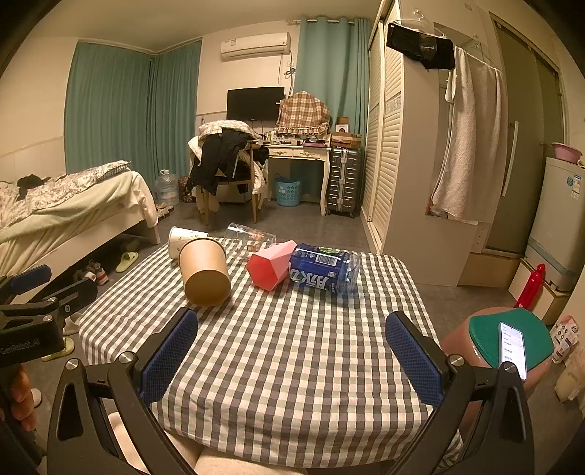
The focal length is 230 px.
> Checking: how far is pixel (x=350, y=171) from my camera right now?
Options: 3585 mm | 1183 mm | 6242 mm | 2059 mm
2059 mm
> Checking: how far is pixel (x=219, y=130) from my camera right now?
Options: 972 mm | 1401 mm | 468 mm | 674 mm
1401 mm
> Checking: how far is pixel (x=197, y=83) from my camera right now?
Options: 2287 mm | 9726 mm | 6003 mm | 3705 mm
2287 mm
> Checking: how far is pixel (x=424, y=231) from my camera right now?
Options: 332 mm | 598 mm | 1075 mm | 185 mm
1075 mm
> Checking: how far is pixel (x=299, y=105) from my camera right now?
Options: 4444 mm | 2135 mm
2135 mm
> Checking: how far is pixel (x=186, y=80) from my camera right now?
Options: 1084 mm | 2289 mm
2289 mm
